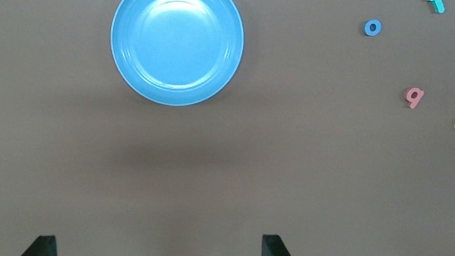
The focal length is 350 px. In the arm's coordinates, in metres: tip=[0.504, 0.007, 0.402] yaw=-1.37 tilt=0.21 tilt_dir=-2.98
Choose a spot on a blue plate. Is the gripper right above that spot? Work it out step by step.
Blue plate: at (176, 26)
Spot straight below the gripper: (177, 74)
Gap right in the picture ≈ 0.001 m
Gap up in the picture ≈ 0.073 m
Picture right, in the arm's axes = (cos(yaw), sin(yaw)) = (cos(-1.37), sin(-1.37)) = (0.199, -0.980)
Picture up, in the arm's axes = (-sin(yaw), cos(yaw)) = (0.980, 0.199)
Move = gap right · picture right + gap up · picture up = 0.001 · (0.199, -0.980) + 0.073 · (0.980, 0.199) = (0.072, 0.014) m
Goal = tip + move = (0.504, 0.007) + (0.072, 0.014) = (0.576, 0.021) m
Distance to move = √(0.072² + 0.014²) = 0.073 m
Lined up (within 0.02 m)? 0.073 ≥ 0.02, so no
